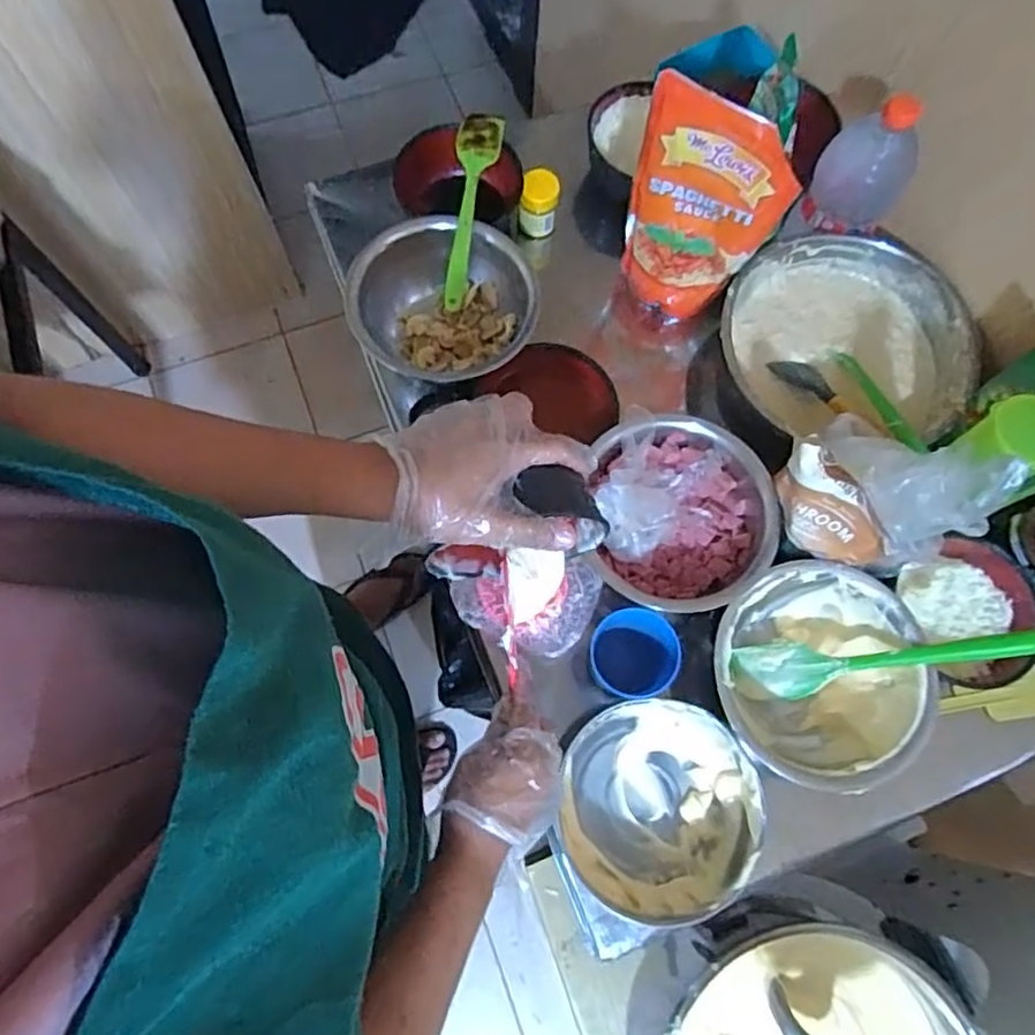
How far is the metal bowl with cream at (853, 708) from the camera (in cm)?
65.4
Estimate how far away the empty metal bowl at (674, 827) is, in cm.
62.5
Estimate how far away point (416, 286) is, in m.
0.701
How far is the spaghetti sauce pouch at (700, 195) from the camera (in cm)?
70.6
